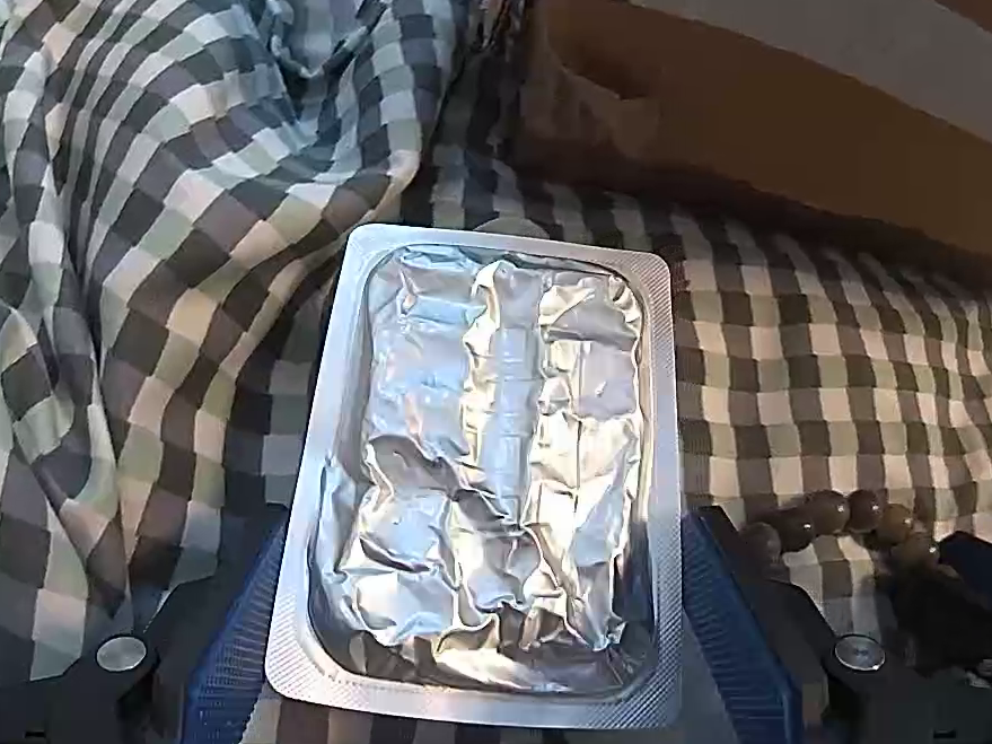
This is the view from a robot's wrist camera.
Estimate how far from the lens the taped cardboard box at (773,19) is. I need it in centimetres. It's roughly 12.6 centimetres from the lens.
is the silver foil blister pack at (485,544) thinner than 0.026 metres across No
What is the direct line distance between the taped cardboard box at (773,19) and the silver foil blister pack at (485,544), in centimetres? 11.7 centimetres
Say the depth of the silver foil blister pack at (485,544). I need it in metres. I'd estimate 0.105 metres.
